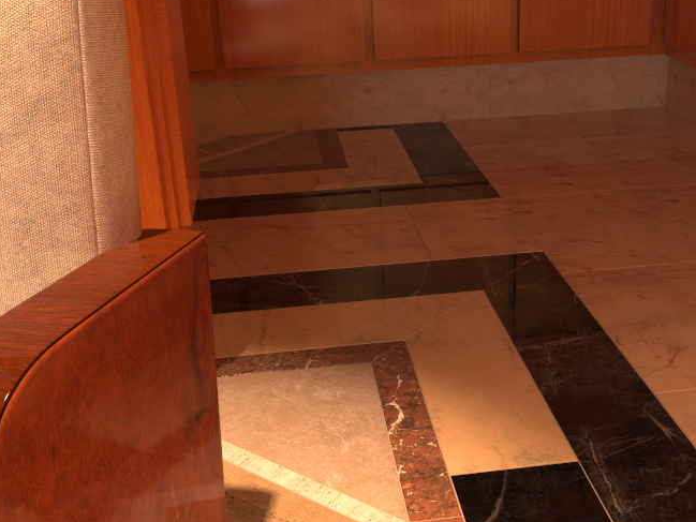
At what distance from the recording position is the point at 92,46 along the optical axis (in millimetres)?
1214

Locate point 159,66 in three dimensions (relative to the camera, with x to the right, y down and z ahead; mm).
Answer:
(-360, -371, 1841)

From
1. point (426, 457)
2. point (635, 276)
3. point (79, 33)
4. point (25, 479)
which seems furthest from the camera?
point (635, 276)

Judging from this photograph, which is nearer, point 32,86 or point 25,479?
point 25,479

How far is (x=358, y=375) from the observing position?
210cm

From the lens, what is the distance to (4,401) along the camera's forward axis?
0.91 meters

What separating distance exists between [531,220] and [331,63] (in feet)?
4.73

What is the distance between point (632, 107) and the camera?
167 inches

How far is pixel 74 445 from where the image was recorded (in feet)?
3.36

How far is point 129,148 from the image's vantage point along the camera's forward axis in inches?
50.9

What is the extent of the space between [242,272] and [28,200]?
4.77ft

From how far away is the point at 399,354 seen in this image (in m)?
2.19

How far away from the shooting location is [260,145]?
156 inches

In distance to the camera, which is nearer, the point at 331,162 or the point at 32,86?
the point at 32,86

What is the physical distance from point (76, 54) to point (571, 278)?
1.65 m

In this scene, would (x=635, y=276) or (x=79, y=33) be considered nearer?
(x=79, y=33)

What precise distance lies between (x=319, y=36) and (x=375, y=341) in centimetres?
206

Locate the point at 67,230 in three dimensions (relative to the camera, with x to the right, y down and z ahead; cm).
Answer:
(-36, -4, 125)

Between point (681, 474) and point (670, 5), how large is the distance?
2.84 metres

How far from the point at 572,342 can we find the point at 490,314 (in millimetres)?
239

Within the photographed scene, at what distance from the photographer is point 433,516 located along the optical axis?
163 centimetres

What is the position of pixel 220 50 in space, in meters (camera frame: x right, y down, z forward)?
(-0.53, -0.87, 3.98)

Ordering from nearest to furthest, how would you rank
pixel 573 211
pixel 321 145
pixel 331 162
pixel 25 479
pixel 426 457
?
1. pixel 25 479
2. pixel 426 457
3. pixel 573 211
4. pixel 331 162
5. pixel 321 145
